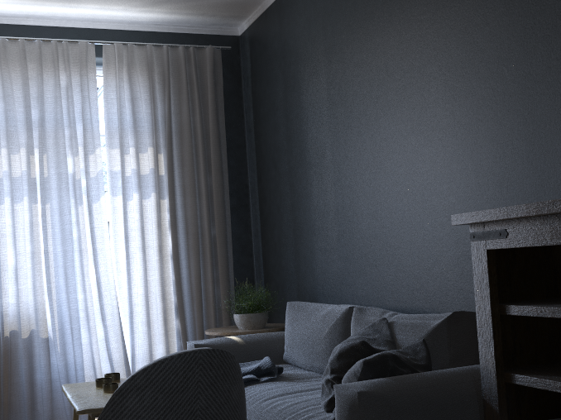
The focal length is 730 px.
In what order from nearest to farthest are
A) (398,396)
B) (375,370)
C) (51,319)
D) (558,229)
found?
(558,229)
(398,396)
(375,370)
(51,319)

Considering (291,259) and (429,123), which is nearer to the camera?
(429,123)

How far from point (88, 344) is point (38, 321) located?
0.39m

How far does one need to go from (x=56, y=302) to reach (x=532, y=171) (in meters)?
3.53

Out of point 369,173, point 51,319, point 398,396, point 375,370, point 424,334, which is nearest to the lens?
point 398,396

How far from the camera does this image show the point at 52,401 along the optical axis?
512cm

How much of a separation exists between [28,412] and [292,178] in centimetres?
247

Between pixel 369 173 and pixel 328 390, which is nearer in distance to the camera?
pixel 328 390

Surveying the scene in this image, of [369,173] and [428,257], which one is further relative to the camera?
[369,173]

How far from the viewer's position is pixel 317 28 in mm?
4734

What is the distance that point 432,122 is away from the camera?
3564 mm

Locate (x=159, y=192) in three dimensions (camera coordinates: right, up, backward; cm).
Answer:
(-92, 13, -554)

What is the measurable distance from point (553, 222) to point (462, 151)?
1.16 metres

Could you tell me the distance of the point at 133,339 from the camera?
5.36 m

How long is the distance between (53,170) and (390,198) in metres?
2.64

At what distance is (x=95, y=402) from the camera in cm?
281

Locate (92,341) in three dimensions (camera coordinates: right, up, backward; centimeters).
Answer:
(-135, -95, -521)

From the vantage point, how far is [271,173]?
557 centimetres

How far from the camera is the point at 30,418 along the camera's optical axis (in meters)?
5.04

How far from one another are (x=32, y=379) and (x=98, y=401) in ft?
8.37

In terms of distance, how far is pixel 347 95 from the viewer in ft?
14.4

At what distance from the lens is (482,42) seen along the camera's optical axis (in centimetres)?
319

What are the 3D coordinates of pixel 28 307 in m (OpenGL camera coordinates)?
(-1.79, -0.69, -5.14)
